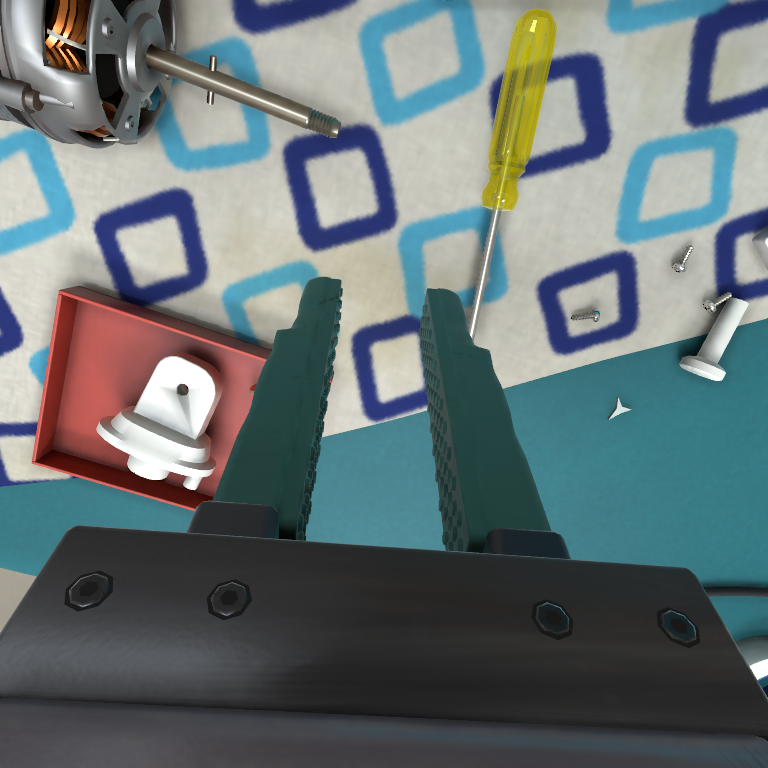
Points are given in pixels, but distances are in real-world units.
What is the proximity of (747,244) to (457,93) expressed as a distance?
6.64 inches

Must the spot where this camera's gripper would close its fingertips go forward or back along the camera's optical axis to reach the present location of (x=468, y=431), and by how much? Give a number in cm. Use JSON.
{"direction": "back", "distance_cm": 6.5}

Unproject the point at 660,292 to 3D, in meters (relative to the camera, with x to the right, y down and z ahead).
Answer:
(0.147, -0.049, 0.266)

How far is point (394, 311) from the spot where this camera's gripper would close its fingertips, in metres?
0.102

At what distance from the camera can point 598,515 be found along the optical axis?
309 mm

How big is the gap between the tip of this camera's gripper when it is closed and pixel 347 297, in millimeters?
102

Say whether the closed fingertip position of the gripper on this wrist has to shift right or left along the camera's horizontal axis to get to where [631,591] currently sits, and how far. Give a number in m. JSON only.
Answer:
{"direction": "right", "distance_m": 0.032}

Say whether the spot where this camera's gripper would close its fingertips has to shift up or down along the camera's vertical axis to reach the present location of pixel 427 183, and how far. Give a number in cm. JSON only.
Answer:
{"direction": "up", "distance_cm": 7.4}

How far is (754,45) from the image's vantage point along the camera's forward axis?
231 millimetres

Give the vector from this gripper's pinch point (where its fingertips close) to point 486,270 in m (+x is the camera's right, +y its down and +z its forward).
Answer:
(0.052, -0.031, 0.084)

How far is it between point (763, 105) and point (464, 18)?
149 millimetres

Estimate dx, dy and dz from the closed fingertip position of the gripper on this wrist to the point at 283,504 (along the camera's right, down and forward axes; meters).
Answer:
(-0.016, 0.045, -0.085)

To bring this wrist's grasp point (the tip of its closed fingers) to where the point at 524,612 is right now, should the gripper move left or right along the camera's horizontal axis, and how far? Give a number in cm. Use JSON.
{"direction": "right", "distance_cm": 1.7}

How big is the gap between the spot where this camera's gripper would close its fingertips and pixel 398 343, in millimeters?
107

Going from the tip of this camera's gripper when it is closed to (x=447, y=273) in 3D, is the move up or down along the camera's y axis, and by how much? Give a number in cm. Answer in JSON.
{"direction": "up", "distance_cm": 3.2}

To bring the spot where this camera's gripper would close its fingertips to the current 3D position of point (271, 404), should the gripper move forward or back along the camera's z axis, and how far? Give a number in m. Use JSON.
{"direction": "back", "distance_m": 0.064}

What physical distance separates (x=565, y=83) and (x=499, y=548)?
239 mm

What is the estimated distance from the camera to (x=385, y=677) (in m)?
0.051

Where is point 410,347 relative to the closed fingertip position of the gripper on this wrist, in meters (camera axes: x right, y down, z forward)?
(0.015, 0.006, 0.107)

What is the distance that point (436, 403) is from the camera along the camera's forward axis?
4.68 inches
